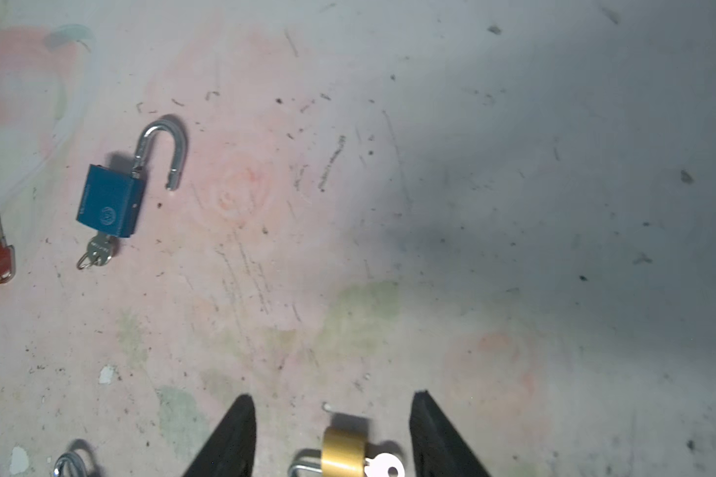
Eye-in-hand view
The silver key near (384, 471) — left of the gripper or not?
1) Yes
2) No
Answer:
2
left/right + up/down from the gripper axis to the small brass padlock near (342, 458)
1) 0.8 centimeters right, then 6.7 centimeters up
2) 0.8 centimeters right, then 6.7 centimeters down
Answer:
2
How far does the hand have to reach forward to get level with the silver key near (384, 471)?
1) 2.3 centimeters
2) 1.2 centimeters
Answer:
1
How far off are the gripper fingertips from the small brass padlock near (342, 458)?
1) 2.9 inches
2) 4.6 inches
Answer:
1
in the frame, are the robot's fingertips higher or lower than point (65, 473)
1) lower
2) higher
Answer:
2
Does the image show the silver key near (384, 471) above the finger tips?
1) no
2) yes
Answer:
1
